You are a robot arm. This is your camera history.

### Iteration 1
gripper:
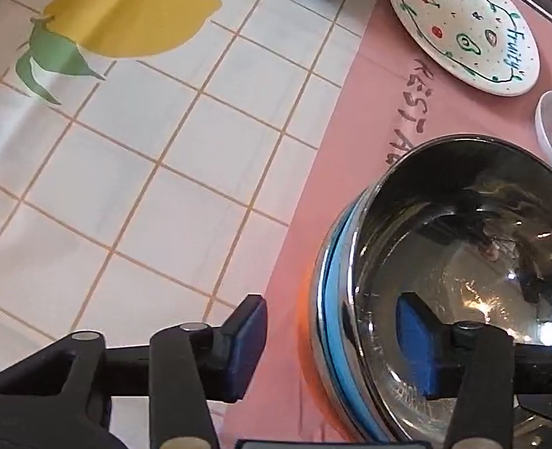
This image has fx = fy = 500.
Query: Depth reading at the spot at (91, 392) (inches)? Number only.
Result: 3.1
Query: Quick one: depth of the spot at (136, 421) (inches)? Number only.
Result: 7.4
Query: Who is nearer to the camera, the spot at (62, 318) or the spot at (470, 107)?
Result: spot at (62, 318)

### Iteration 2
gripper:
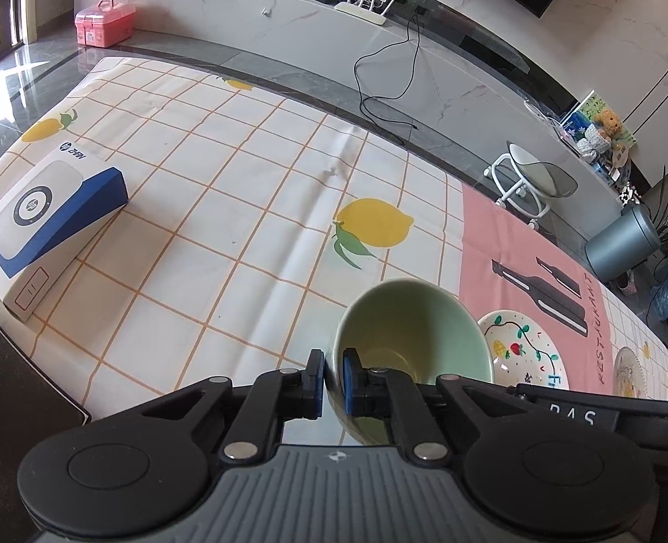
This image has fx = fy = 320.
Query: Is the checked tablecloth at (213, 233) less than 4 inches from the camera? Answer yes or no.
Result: No.

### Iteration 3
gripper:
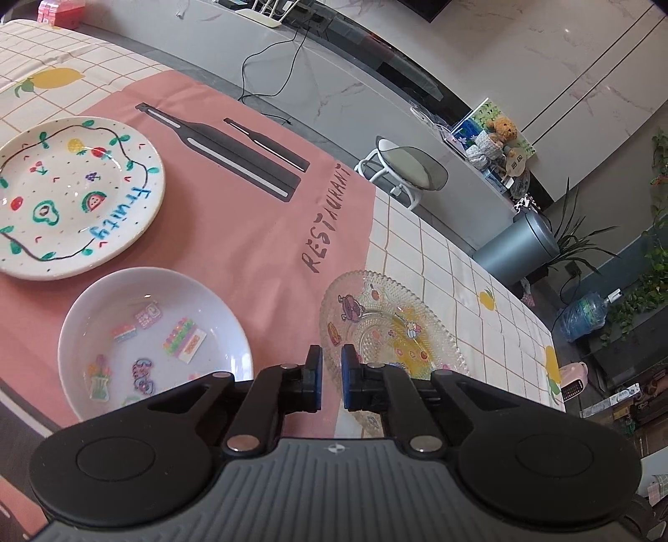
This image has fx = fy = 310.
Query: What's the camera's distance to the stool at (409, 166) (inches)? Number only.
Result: 38.9
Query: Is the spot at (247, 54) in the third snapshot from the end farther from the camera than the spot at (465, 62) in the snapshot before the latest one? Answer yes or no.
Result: No.
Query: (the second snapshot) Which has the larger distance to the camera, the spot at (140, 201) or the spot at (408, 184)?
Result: spot at (408, 184)

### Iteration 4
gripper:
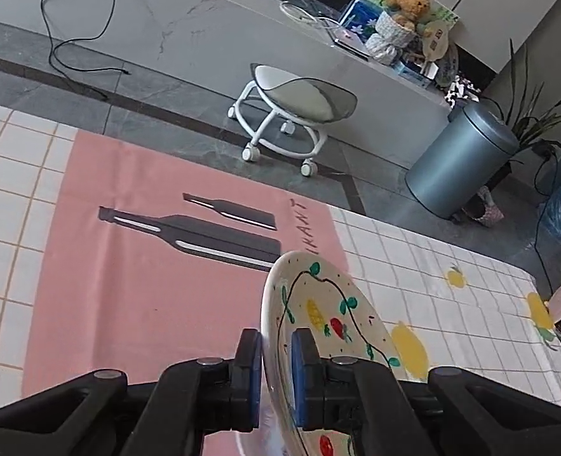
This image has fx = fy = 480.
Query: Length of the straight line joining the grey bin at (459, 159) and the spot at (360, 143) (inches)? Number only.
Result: 14.0
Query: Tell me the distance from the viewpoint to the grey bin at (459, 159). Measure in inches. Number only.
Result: 60.3

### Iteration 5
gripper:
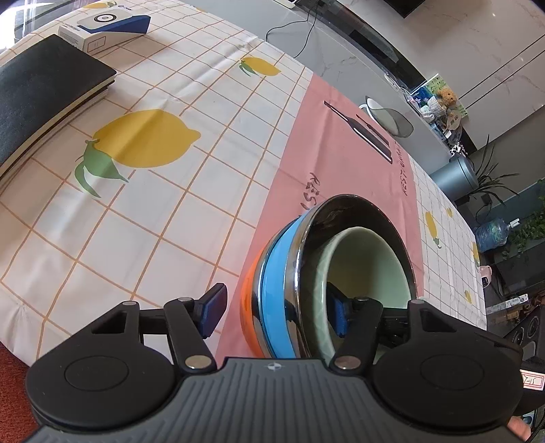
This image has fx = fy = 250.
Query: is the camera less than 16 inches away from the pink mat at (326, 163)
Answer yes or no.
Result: Yes.
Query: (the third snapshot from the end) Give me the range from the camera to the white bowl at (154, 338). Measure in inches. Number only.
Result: 5.3
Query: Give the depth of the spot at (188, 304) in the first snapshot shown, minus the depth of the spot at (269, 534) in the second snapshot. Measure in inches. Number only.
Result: 6.9
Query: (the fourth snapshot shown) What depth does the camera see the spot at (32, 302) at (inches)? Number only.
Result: 11.2
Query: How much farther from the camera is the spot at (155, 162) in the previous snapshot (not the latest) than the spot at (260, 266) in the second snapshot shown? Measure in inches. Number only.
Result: 9.5
